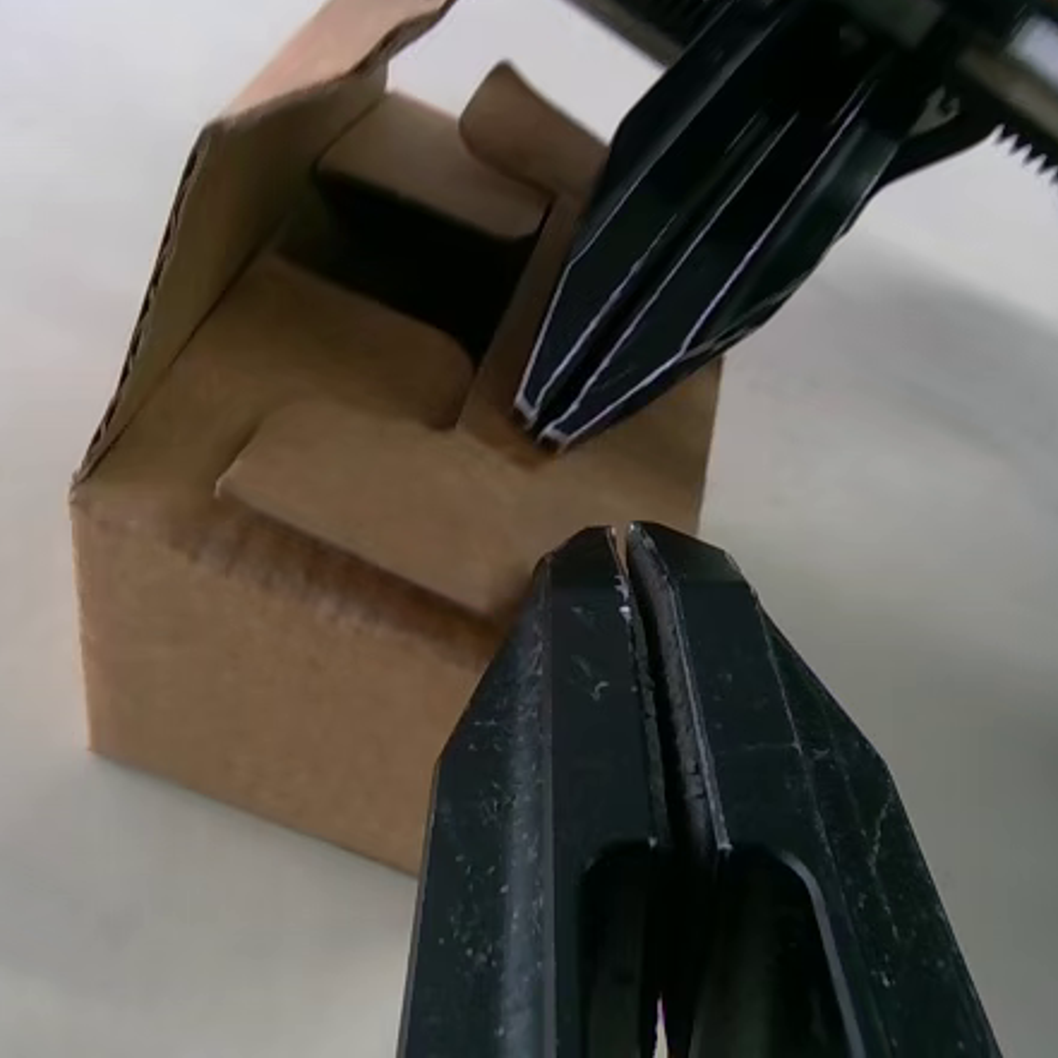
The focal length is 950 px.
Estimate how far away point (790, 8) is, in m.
0.13
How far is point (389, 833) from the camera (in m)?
0.13
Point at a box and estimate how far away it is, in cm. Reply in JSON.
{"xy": [317, 512], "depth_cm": 9.6}
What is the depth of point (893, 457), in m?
0.26
